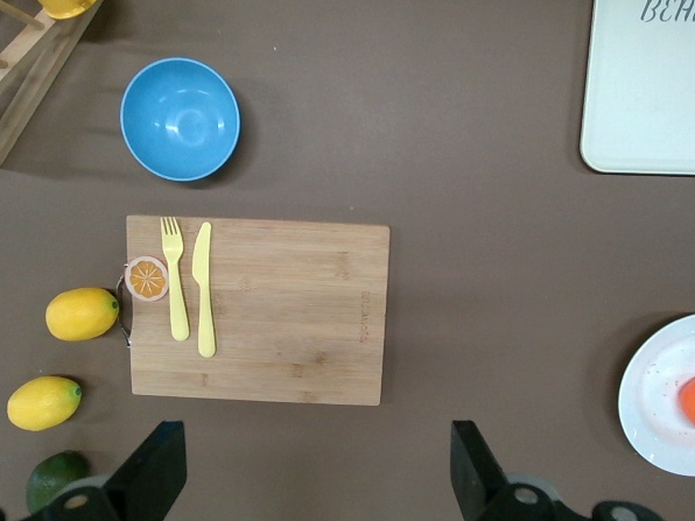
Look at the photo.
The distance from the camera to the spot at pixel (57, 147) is 55.9cm.
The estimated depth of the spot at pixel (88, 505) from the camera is 10.2cm.
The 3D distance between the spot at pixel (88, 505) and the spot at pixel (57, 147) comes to 58.2cm.
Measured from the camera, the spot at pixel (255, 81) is 54.8cm away.
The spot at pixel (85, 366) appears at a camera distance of 60.0cm.
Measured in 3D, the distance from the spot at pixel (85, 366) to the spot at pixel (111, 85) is 36.5cm.
